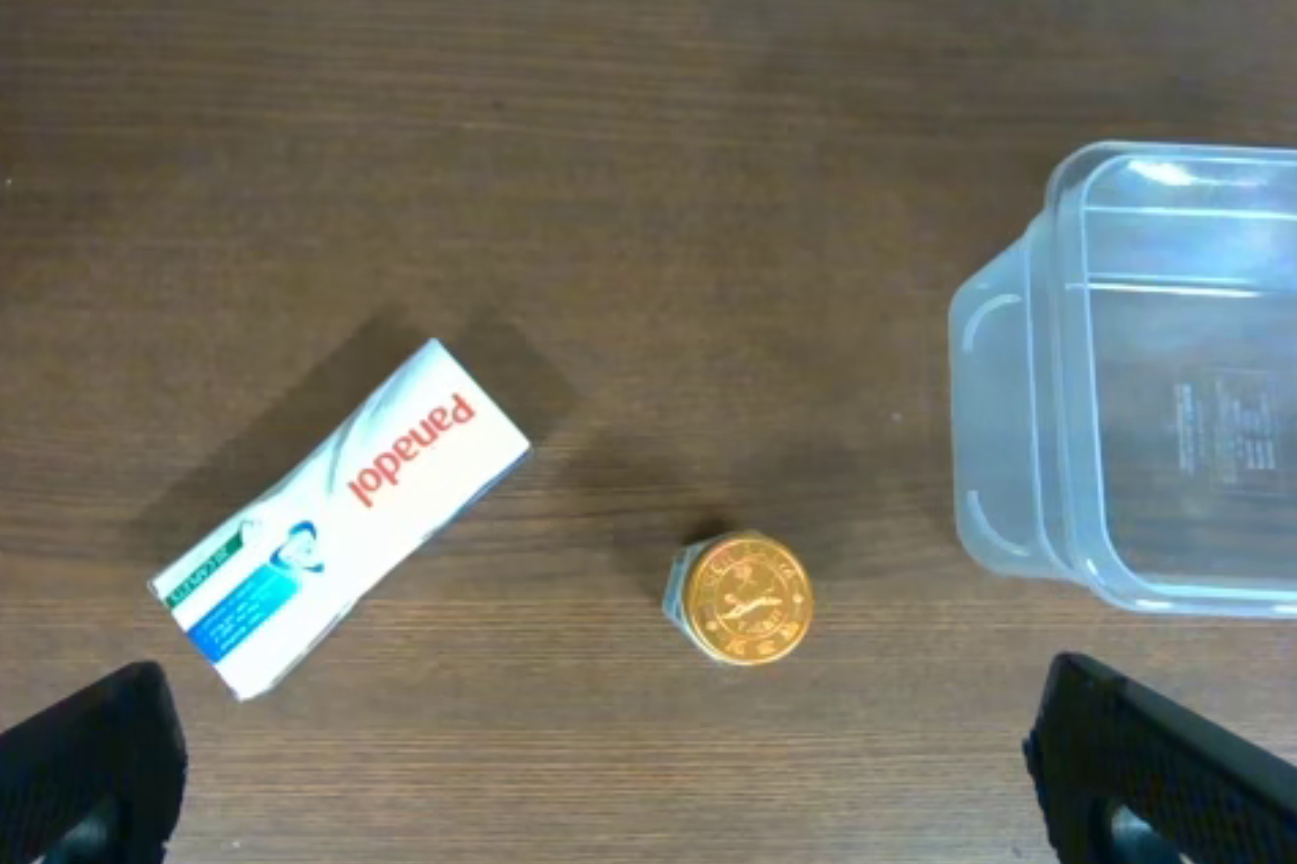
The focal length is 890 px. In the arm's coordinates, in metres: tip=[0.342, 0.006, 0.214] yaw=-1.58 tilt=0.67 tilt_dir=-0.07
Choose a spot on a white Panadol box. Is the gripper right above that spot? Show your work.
White Panadol box: at (271, 579)
Going straight down, the gripper lands at: (578, 623)
Error right in the image ~ -0.098 m
Error up in the image ~ 0.013 m
Image right, in the arm's axes = (cos(yaw), sin(yaw)) = (cos(-1.58), sin(-1.58)) = (-0.009, -1.000)
Image up, in the arm's axes = (-sin(yaw), cos(yaw)) = (1.000, -0.009)
Move = error right * image right + error up * image up = -0.098 * (-0.009, -1.000) + 0.013 * (1.000, -0.009) = (0.014, 0.098) m
Goal = tip + move = (0.342, 0.006) + (0.014, 0.098) = (0.356, 0.104) m
Distance to move = sqrt(0.014**2 + 0.098**2) = 0.099 m
Lined up (within 0.02 m)? 0.099 >= 0.02, so no
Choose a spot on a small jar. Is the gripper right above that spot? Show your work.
Small jar: at (737, 600)
Going straight down, the gripper lands at: (578, 623)
Error right in the image ~ 0.047 m
Error up in the image ~ 0.009 m
Image right, in the arm's axes = (cos(yaw), sin(yaw)) = (cos(-1.58), sin(-1.58)) = (-0.009, -1.000)
Image up, in the arm's axes = (-sin(yaw), cos(yaw)) = (1.000, -0.009)
Move = error right * image right + error up * image up = 0.047 * (-0.009, -1.000) + 0.009 * (1.000, -0.009) = (0.009, -0.047) m
Goal = tip + move = (0.342, 0.006) + (0.009, -0.047) = (0.351, -0.041) m
Distance to move = sqrt(0.009**2 + (-0.047)**2) = 0.048 m
Lined up (within 0.02 m)? 0.048 >= 0.02, so no
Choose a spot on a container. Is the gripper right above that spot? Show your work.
Container: at (1222, 325)
Going straight down, the gripper lands at: (578, 623)
Error right in the image ~ 0.254 m
Error up in the image ~ 0.117 m
Image right, in the arm's axes = (cos(yaw), sin(yaw)) = (cos(-1.58), sin(-1.58)) = (-0.009, -1.000)
Image up, in the arm's axes = (-sin(yaw), cos(yaw)) = (1.000, -0.009)
Move = error right * image right + error up * image up = 0.254 * (-0.009, -1.000) + 0.117 * (1.000, -0.009) = (0.115, -0.255) m
Goal = tip + move = (0.342, 0.006) + (0.115, -0.255) = (0.457, -0.249) m
Distance to move = sqrt(0.115**2 + (-0.255)**2) = 0.280 m
Lined up (within 0.02 m)? 0.280 >= 0.02, so no
